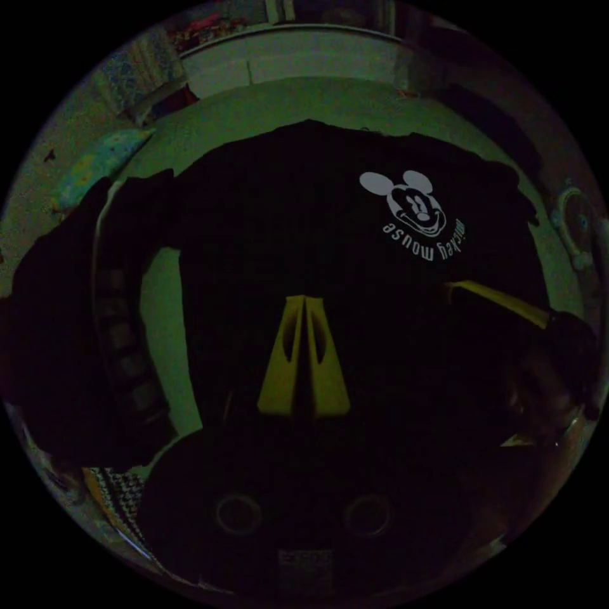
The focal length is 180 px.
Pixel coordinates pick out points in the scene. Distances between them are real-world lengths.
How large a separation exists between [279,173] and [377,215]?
17.3 cm

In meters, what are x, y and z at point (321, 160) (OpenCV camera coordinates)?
(0.026, -0.259, 0.245)

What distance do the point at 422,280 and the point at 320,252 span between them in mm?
137

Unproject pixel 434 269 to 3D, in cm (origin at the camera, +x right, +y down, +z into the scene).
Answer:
(17.2, -5.4, 20.1)

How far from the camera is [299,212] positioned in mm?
228

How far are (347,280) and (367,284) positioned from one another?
0.080 ft

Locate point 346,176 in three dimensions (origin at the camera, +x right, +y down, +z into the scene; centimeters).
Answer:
(6.5, -21.6, 23.8)

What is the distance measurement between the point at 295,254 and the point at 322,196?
0.342 ft

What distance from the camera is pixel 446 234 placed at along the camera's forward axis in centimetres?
20.6

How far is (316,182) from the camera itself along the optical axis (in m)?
0.237

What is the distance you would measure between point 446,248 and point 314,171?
238 mm

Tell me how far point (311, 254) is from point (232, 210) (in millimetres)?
144

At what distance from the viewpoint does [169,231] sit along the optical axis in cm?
22.8

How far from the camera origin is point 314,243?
0.717ft

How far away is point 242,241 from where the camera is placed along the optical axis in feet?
0.726

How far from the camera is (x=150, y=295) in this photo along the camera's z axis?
21.6cm

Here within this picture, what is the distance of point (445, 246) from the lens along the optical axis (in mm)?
203

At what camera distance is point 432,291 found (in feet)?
0.642
